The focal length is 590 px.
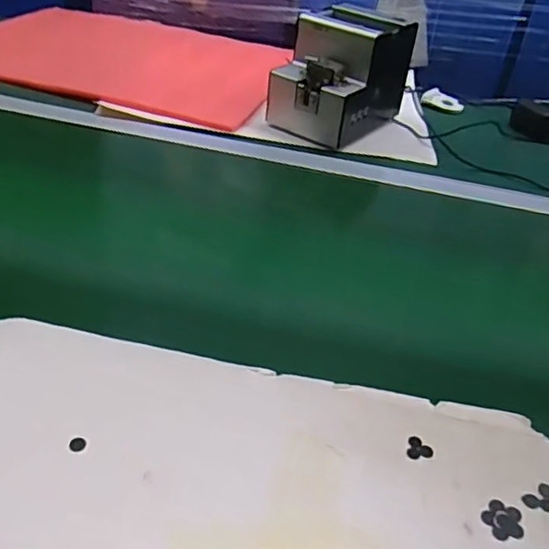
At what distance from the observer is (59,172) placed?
5.390 feet

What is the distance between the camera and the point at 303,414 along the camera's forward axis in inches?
16.91

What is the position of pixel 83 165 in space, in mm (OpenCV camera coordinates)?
(-528, -300, 1625)

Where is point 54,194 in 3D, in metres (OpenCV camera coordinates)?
(-0.623, -0.227, 1.669)

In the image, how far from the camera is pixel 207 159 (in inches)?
52.31

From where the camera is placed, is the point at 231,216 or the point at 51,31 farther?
the point at 231,216

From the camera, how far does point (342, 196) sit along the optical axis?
51.16 inches

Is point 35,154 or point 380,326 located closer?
point 380,326

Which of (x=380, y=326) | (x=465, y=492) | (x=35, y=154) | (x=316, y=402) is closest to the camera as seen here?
(x=465, y=492)

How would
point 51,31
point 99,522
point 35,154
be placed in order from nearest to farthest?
point 99,522 → point 51,31 → point 35,154

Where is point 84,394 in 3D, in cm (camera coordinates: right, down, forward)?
(-13.7, 8.6, 42.4)

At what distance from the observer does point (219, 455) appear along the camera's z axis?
39.6 centimetres

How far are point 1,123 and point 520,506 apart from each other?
61.04 inches

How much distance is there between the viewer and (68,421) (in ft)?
1.33

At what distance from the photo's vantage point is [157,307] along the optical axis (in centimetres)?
157.2

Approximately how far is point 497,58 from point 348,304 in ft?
1.93

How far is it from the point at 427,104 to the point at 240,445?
0.78 metres

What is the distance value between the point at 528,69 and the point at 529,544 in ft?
3.19

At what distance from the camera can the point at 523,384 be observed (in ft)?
3.52

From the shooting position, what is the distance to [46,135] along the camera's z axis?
5.212ft

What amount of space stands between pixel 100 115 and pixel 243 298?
2.299 feet

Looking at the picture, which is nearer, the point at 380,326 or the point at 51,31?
the point at 51,31

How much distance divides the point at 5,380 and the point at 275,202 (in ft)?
3.18
